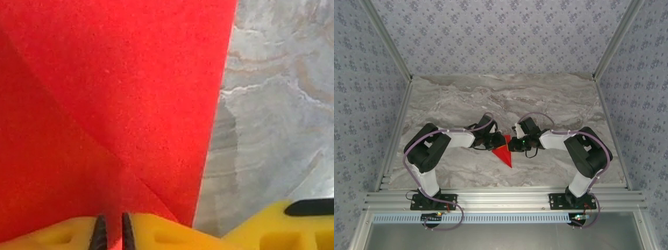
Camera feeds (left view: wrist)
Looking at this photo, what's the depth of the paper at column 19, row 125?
6.9 cm
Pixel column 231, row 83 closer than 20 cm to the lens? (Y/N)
Y
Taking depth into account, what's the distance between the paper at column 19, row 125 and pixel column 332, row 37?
11.2 cm
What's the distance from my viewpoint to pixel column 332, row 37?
14.8 cm
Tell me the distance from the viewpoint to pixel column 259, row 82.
12.4 cm
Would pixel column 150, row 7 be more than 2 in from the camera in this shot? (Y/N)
Y
